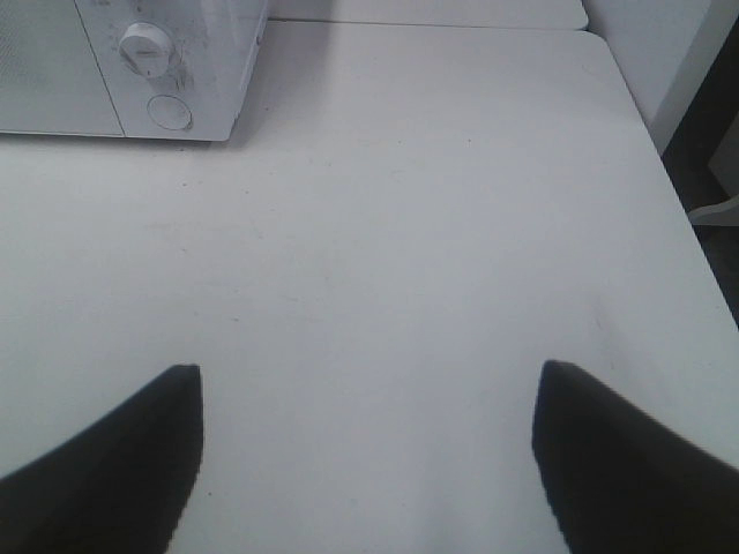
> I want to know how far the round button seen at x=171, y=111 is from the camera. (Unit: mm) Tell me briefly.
Close to 491 mm.
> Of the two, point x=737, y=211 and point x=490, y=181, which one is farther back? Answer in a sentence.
Point x=737, y=211 is more distant.
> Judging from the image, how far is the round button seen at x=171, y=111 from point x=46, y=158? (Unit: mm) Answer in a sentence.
That's roughly 128 mm.
